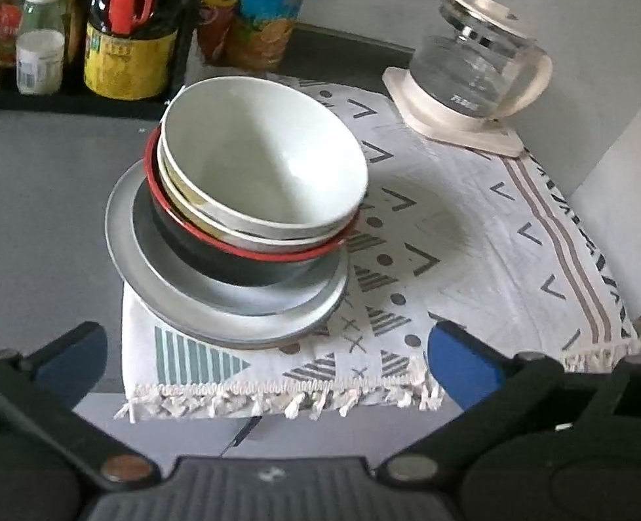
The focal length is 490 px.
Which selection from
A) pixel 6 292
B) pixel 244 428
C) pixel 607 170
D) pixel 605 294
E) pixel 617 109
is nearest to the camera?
pixel 6 292

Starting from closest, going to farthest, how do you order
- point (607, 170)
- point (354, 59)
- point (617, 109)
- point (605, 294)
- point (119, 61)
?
point (119, 61) → point (605, 294) → point (354, 59) → point (617, 109) → point (607, 170)

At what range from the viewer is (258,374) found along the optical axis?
381 mm

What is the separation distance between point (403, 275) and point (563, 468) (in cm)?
45.0

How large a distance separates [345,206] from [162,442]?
33.9 cm

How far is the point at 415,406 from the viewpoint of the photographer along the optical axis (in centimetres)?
46.3

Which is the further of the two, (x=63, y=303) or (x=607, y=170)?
(x=607, y=170)

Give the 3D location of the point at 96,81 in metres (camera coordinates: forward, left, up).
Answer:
(0.463, 0.242, 0.192)

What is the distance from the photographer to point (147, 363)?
1.144ft

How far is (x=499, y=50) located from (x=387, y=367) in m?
0.45

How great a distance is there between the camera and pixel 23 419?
0.07 metres

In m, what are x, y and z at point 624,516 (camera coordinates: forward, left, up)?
(0.049, -0.041, -0.035)

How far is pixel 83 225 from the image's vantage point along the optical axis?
0.41 meters

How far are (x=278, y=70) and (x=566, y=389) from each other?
0.65 metres

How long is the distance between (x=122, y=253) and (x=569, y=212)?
67.4 centimetres

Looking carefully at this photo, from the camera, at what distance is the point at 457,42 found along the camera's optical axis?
1.988 ft

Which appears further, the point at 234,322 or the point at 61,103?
the point at 61,103

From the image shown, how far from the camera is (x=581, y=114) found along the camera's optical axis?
1.04 meters

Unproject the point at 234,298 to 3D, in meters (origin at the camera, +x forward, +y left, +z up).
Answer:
(0.364, 0.065, -0.029)

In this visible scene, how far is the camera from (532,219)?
663mm

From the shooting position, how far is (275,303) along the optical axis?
37.7 centimetres

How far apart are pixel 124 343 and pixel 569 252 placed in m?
0.60

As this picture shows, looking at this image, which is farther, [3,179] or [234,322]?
[3,179]
